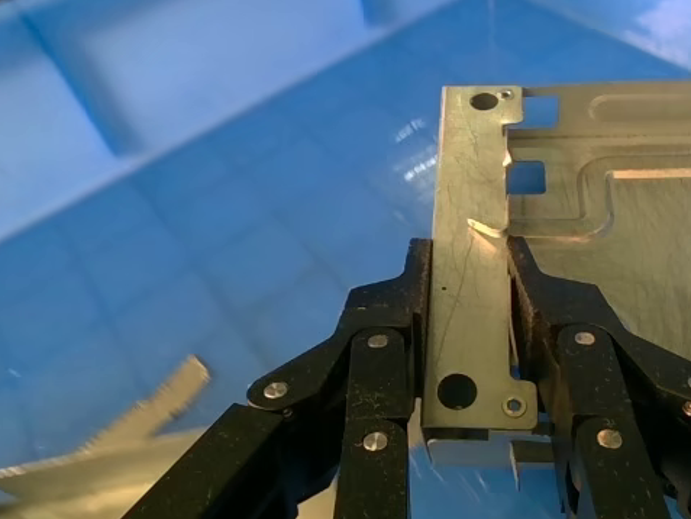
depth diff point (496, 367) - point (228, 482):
2 inches
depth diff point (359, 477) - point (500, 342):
-2 inches
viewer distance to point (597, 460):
3 inches
